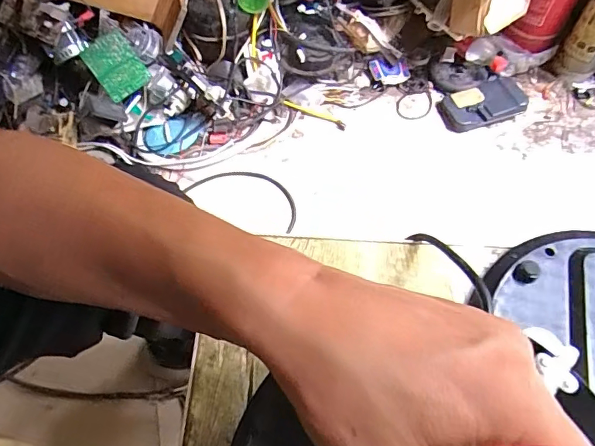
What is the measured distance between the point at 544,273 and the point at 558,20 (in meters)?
0.90

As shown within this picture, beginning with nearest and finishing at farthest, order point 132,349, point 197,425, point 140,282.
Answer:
point 140,282, point 197,425, point 132,349

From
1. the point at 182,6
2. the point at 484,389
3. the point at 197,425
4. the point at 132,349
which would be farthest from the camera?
the point at 182,6

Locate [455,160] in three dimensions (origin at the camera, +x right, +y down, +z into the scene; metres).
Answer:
(0.349, -0.143, 1.038)

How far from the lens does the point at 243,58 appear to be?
1.02 metres

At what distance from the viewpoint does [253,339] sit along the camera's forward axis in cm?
18.3

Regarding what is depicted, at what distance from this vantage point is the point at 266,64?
1.03 metres

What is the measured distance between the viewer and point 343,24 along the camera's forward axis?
3.368 ft

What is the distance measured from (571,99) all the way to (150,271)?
115.9cm

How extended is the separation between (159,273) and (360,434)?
10.5 cm

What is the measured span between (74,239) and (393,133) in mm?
922

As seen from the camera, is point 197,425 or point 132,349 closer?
point 197,425

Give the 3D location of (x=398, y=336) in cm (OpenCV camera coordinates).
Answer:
(3.6, 4.0, 17.3)

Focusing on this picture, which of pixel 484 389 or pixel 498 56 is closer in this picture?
pixel 484 389

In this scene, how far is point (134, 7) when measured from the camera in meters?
0.97

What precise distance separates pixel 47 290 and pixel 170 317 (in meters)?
0.08

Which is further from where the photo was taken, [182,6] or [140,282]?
[182,6]

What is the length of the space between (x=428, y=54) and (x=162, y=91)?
637 millimetres

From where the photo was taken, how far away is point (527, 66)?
1.09 m

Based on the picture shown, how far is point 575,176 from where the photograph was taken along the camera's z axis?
101.7 centimetres

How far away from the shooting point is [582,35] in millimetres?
990

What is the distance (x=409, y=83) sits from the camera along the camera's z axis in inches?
43.29

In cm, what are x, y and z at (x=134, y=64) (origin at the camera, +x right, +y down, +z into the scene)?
(-34.5, -33.6, 94.2)
